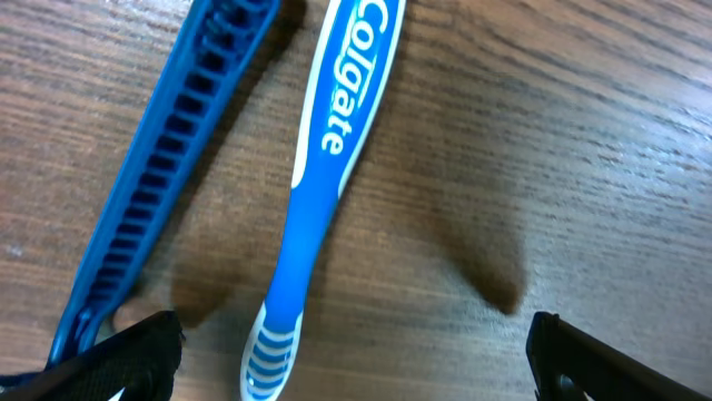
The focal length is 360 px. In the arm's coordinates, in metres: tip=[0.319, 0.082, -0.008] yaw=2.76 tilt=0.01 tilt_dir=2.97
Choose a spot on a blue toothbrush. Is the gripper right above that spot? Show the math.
Blue toothbrush: pixel (357, 43)
Where the gripper would land: (352, 316)
Offset right in the image ≈ 0.000 m
Offset up in the image ≈ 0.069 m
Image right, in the arm's axes = (cos(yaw), sin(yaw)) = (cos(2.76), sin(2.76)) = (-0.928, 0.372)
Image up, in the arm's axes = (-sin(yaw), cos(yaw)) = (-0.372, -0.928)
Move = offset right * image right + offset up * image up = 0.000 * (-0.928, 0.372) + 0.069 * (-0.372, -0.928) = (-0.026, -0.064) m
Goal = tip + move = (0.319, 0.082) + (-0.026, -0.064) = (0.293, 0.018) m
Length of the move = sqrt((-0.026)^2 + (-0.064)^2) = 0.069 m
Lined up (within 0.02 m)? 0.069 >= 0.02, so no
